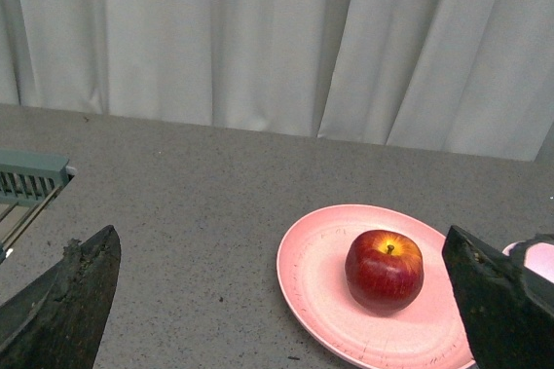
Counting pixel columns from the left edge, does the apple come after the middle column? yes
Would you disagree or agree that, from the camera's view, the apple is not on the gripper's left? agree
